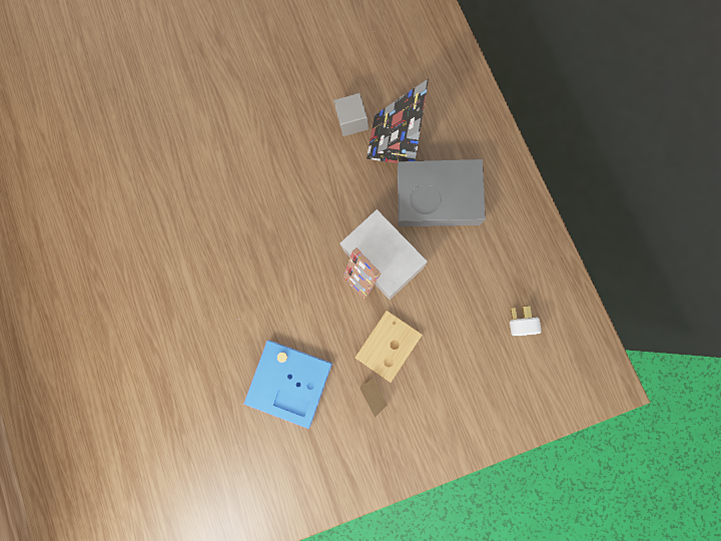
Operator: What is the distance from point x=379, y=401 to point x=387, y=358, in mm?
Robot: 64 mm
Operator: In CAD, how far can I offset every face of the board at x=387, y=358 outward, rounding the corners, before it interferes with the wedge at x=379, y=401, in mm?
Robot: 10 mm
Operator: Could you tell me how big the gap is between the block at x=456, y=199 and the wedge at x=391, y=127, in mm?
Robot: 7 mm
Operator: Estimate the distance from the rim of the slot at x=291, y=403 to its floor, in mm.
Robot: 5 mm
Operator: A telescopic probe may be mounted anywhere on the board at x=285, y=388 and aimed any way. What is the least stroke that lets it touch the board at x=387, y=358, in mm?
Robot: 36 mm
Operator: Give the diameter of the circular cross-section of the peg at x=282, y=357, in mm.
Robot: 15 mm
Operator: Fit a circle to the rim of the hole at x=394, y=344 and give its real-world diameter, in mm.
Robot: 14 mm
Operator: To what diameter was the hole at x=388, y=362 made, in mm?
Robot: 15 mm
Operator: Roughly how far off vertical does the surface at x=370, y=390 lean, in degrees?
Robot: 23 deg
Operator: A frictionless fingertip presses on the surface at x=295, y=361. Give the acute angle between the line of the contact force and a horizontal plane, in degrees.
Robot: 90 deg
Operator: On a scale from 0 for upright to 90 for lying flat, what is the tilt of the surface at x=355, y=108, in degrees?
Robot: 90 deg
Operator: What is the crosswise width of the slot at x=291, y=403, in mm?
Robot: 24 mm
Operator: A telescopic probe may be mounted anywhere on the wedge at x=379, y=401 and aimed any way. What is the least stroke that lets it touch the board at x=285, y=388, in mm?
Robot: 52 mm
